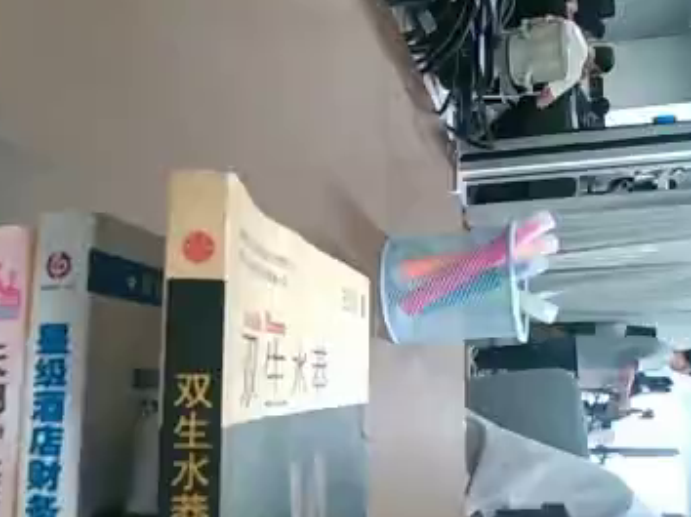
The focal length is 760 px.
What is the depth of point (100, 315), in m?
0.165
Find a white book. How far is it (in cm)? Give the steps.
Location: (92, 344)
Edges: (23, 403), (140, 411)
Size in pixels = sqrt((140 - 23)**2 + (411 - 403)**2) = 117 px
Actual size ~ 2.6 cm
Depth = focal length * actual size / size in pixels = 760 * 2.6 / 117 = 16.9 cm
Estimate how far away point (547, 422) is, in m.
1.424
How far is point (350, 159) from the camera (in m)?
0.497
